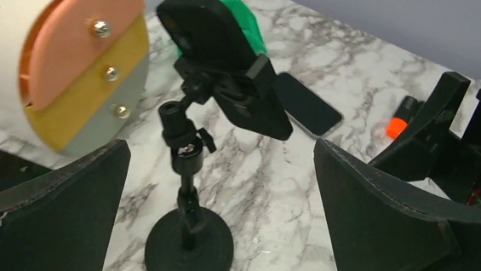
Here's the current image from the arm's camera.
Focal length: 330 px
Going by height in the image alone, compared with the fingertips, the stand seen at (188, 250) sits lower.
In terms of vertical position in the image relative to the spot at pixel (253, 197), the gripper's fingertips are further up.
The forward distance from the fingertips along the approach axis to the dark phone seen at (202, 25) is 10.8cm.
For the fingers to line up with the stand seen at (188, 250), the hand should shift 5.1cm left.
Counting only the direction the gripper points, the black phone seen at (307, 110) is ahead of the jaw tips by 28.4cm.
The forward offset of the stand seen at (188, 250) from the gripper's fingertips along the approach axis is 4.4cm.
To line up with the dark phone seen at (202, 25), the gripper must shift left.
